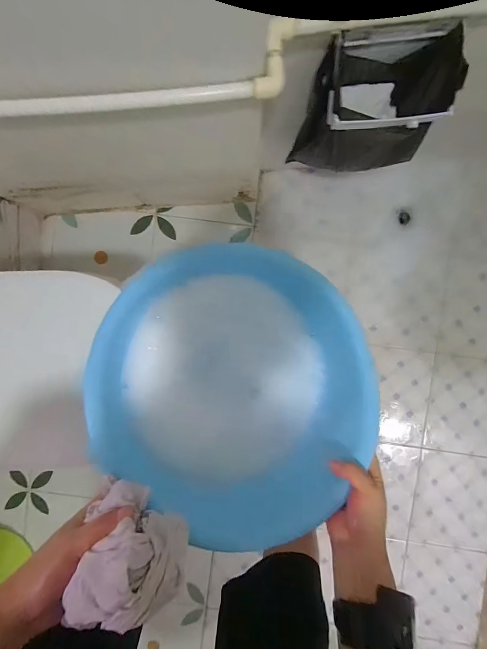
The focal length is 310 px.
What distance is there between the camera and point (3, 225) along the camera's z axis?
0.795 m

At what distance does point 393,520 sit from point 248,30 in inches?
52.52

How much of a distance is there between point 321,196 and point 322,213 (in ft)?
0.171

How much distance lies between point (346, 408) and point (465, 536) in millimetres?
969

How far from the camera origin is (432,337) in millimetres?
956

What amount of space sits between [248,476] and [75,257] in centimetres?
83.1

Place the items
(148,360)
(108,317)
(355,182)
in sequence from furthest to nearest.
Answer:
(355,182) > (148,360) > (108,317)

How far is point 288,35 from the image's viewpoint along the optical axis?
42.9 centimetres

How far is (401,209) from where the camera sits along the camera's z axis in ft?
3.071

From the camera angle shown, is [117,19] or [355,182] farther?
[355,182]

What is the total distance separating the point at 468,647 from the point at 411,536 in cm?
37.8

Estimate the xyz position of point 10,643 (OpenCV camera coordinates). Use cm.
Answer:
(-20.1, 27.5, 26.7)

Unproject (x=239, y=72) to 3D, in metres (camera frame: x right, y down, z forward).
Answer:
(-0.007, -0.418, 0.514)

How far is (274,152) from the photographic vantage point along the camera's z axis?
0.807 metres

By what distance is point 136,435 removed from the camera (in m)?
0.412

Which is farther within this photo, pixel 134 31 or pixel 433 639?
pixel 433 639

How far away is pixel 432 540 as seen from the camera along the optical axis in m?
1.003

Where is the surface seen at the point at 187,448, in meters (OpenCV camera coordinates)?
(-0.080, 0.178, 0.444)

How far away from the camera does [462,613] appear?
988 millimetres

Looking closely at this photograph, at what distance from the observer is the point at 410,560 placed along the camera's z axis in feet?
3.345

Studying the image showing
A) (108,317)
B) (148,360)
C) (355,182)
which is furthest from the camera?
(355,182)

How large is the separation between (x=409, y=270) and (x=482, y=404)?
0.486m
